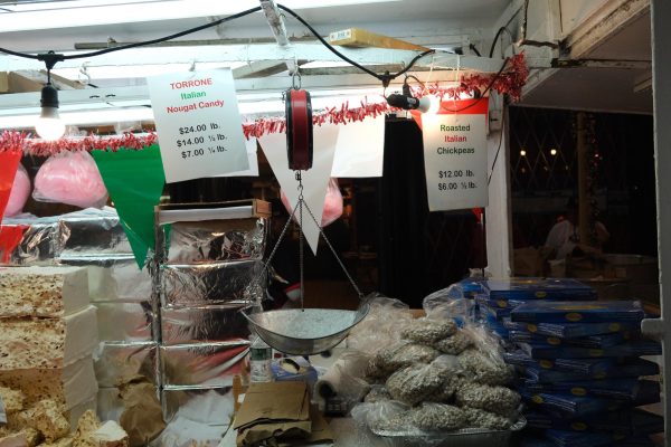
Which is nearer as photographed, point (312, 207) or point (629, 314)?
point (629, 314)

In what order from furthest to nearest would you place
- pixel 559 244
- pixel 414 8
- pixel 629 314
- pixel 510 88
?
1. pixel 559 244
2. pixel 414 8
3. pixel 510 88
4. pixel 629 314

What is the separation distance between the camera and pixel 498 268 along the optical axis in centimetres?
343

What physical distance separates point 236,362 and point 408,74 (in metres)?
2.20

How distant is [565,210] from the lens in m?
5.25

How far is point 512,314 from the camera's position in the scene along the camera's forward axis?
1771 millimetres

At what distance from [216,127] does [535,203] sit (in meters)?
4.11

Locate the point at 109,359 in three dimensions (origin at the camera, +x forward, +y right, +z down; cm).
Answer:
(345, -160, 96)

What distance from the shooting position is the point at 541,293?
6.54ft

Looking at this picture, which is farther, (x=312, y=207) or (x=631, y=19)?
(x=312, y=207)

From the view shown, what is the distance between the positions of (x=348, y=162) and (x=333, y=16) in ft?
3.03

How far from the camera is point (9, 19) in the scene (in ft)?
6.97

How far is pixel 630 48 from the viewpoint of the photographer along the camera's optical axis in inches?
90.6

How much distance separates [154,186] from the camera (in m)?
3.32

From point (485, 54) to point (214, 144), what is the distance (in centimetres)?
198

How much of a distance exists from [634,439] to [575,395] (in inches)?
9.5

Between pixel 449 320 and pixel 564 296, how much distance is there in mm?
469

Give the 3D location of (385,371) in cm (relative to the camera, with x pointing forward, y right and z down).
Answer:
(186, 19, 56)

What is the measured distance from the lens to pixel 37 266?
3.15 m

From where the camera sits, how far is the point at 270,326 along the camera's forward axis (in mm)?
2104

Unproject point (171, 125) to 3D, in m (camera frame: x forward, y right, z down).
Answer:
(2.36, -0.79, -0.47)

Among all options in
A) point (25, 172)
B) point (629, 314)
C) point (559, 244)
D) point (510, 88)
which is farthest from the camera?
point (559, 244)

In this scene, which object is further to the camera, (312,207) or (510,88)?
(312,207)
